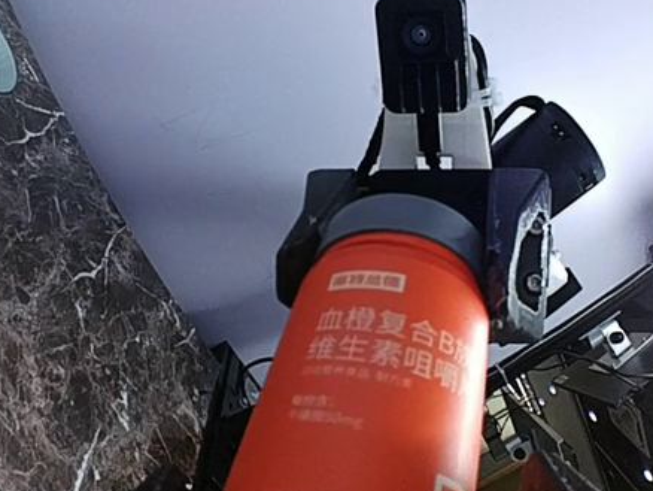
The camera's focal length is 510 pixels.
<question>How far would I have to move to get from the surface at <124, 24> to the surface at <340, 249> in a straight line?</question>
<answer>68.3 cm</answer>
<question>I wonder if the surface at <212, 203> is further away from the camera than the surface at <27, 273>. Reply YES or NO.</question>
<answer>YES</answer>
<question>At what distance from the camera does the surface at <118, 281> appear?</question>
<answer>55.2 cm</answer>
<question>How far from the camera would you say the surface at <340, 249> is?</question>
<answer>12.7 cm</answer>
